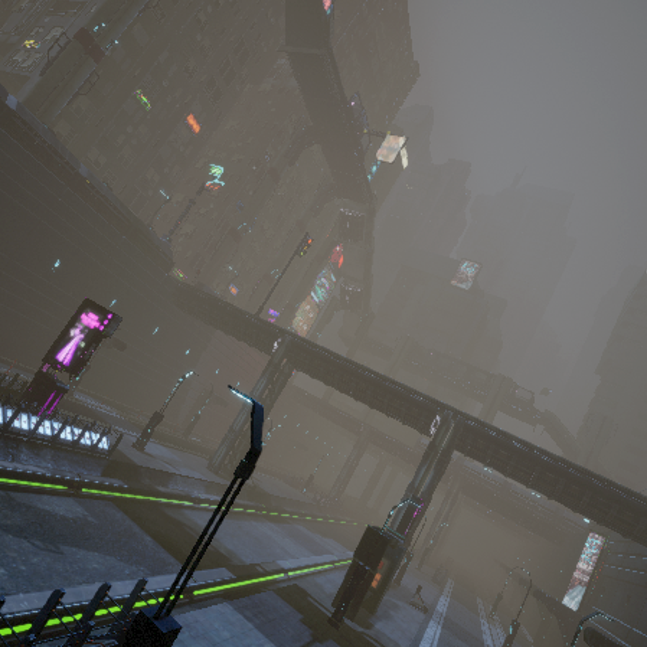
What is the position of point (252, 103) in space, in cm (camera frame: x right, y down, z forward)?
(-1043, -3169, 6553)

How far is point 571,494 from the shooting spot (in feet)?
91.5

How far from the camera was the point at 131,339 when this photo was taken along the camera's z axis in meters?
39.4

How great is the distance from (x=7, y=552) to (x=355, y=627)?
46.1 ft

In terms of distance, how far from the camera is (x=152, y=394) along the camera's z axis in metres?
44.5

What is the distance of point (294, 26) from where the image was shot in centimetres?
4514

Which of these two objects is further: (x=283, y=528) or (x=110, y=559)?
(x=283, y=528)

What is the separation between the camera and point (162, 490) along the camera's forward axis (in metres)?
23.3

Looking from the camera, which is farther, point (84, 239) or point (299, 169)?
point (299, 169)

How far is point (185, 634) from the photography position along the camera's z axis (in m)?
11.1

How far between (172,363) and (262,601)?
32317 mm

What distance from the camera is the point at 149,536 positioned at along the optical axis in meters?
18.6

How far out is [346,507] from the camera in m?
72.8

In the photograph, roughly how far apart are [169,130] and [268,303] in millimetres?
33893

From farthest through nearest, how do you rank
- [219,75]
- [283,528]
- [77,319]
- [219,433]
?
1. [219,433]
2. [219,75]
3. [283,528]
4. [77,319]

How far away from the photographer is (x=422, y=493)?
30.0 m

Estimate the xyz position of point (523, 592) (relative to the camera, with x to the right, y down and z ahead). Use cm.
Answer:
(2542, 3472, 6196)

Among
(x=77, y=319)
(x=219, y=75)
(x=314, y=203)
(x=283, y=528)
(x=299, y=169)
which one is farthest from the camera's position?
(x=299, y=169)

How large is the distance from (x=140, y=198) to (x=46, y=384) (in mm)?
32311

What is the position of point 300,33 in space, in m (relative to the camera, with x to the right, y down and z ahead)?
(-2.48, -28.47, 45.22)

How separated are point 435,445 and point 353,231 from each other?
43.6 metres

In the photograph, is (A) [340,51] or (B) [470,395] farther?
(B) [470,395]

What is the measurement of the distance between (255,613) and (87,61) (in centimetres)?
3618
